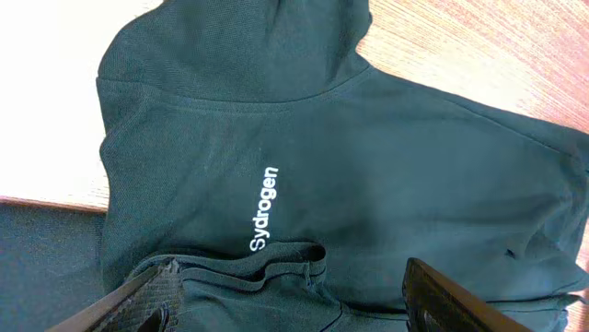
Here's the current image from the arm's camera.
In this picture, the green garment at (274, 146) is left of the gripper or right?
left

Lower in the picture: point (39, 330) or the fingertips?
point (39, 330)

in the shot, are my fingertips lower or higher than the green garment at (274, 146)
lower

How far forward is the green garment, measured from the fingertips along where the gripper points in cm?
13 cm

